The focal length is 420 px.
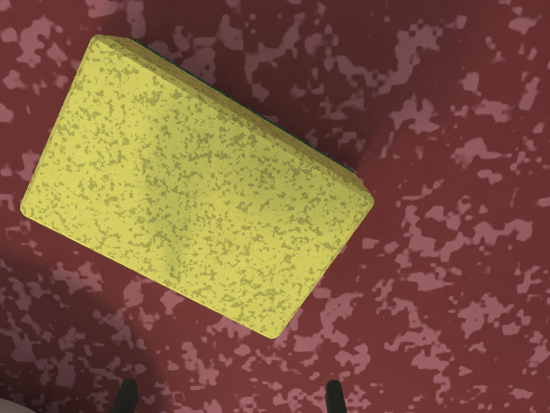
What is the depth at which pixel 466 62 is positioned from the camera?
0.171m

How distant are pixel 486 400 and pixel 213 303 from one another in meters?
0.169

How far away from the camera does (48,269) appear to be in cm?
19.8

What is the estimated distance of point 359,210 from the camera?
0.496 feet

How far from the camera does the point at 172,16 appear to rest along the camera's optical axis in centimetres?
16.2

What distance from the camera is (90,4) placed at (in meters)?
0.160

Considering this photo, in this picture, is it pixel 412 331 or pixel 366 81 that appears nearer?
pixel 366 81

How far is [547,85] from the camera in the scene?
0.575 ft

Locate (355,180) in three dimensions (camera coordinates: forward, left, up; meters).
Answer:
(0.162, -0.031, 0.010)

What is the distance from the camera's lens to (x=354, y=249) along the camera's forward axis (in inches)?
7.80

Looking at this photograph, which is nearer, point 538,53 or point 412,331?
point 538,53

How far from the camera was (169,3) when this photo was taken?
161 millimetres

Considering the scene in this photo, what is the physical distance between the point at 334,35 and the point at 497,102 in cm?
7.4

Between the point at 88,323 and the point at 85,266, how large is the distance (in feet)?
0.105

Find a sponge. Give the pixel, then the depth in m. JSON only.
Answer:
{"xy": [192, 187], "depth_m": 0.146}

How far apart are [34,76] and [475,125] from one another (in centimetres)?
18.5

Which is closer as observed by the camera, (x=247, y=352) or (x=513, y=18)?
(x=513, y=18)

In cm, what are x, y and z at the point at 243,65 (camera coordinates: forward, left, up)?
(16.9, 1.3, 5.7)
